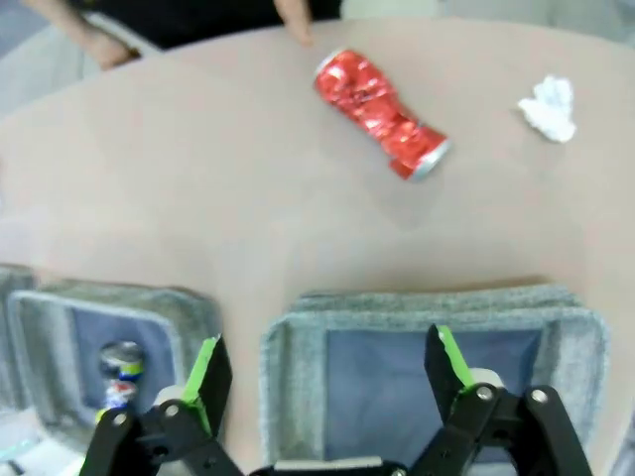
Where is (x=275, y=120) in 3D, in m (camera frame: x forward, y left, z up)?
(0.341, 0.040, 0.124)

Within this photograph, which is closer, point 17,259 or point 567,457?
point 567,457

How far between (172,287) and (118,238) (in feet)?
0.322

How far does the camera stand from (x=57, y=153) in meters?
0.422

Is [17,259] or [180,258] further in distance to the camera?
[17,259]

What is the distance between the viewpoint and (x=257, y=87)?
13.51 inches

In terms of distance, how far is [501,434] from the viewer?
8.6 cm

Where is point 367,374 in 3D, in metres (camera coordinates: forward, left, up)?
(0.326, -0.049, -0.121)

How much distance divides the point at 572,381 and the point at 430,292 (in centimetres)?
15.4

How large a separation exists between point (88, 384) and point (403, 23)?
59.5cm

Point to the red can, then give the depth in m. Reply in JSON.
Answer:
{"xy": [382, 114], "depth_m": 0.279}

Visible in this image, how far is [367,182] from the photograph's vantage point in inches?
12.77

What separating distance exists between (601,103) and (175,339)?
46.7 centimetres

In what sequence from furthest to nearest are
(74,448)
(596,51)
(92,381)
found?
(92,381) > (74,448) > (596,51)

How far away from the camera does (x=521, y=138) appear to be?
0.287 meters

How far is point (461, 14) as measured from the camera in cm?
107.1

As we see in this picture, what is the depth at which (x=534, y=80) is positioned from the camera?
10.92 inches

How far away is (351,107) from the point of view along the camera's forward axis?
287mm
